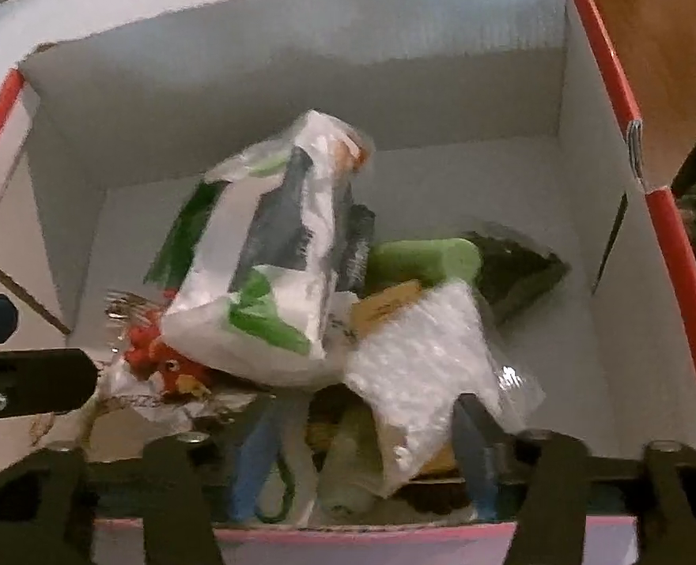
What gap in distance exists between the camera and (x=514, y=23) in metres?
0.24

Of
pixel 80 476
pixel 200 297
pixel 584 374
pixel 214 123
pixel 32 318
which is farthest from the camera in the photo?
pixel 214 123

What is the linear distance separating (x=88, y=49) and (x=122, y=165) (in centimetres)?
8.4

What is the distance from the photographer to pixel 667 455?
0.261ft

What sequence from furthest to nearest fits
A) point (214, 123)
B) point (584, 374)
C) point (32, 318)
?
point (214, 123), point (32, 318), point (584, 374)

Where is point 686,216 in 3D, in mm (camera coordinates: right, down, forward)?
(388, -75, 599)

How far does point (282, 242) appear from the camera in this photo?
0.20 meters

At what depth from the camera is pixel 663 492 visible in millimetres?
70

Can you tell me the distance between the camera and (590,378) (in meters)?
0.23

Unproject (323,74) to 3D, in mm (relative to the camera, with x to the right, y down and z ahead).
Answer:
(-12, -99, 272)

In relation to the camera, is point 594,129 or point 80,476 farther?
point 594,129

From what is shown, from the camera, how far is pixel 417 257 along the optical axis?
218 mm

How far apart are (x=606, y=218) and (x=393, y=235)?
10.7 cm

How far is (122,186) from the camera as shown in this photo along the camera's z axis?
34.0 cm

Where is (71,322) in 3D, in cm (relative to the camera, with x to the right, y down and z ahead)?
(-15.0, 2.2, 29.7)

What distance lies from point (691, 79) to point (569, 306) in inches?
54.61

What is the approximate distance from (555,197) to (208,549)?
25.9 centimetres

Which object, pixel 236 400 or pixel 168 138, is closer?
pixel 236 400

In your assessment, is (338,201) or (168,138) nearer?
(338,201)

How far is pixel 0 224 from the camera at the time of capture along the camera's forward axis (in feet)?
0.80

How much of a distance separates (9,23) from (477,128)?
0.51m

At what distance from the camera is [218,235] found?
0.24 m

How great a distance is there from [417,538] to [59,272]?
0.804 feet
